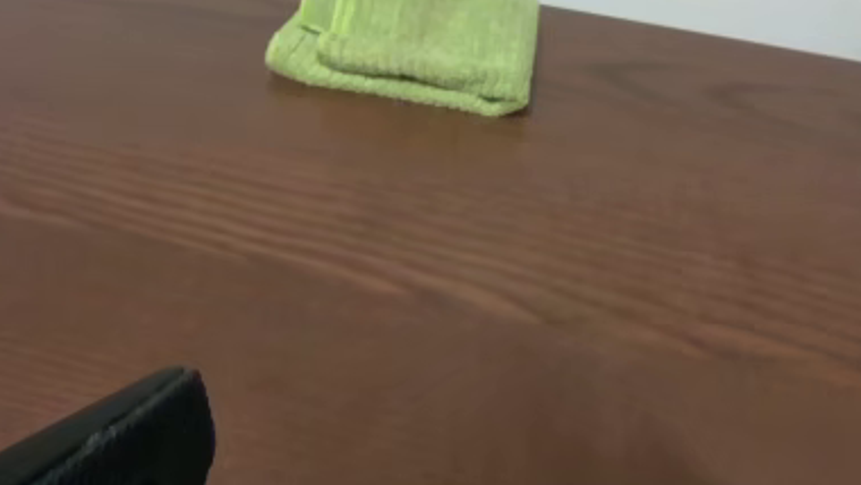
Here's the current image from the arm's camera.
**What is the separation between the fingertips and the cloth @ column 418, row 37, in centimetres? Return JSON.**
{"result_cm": 41.1}

